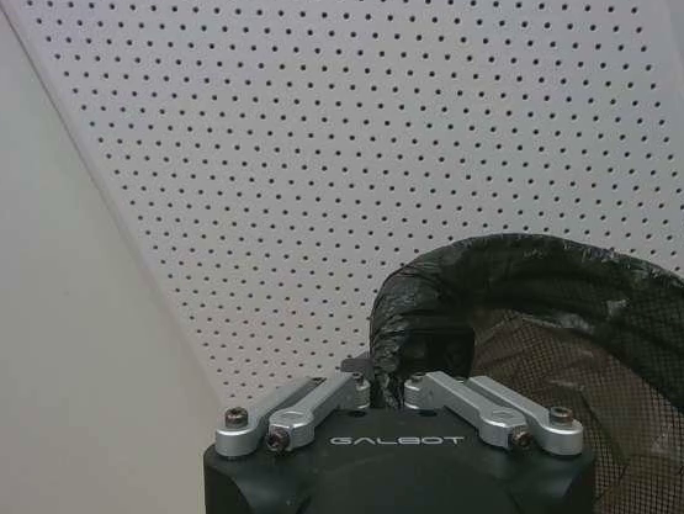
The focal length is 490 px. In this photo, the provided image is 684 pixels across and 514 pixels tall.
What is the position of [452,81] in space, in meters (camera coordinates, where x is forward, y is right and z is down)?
(0.417, 0.097, -0.152)

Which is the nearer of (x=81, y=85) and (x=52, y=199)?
(x=81, y=85)

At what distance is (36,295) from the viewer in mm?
564

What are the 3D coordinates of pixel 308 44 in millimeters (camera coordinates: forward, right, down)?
(420, -29, -184)

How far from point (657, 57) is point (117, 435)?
70.4 cm

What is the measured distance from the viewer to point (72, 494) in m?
0.643

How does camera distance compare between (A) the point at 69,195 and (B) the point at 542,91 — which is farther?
(A) the point at 69,195

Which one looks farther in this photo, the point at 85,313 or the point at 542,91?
the point at 85,313

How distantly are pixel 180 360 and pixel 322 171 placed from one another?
281 mm

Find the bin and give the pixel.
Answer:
(552, 323)

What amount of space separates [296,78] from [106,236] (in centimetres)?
27.5

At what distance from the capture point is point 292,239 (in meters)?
0.468

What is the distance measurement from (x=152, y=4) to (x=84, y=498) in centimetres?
60.7

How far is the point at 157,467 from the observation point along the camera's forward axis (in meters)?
0.613

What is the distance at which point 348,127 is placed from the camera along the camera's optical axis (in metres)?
0.436

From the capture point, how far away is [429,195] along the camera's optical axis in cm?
44.5

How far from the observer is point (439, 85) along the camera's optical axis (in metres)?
0.419

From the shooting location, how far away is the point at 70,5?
0.429m
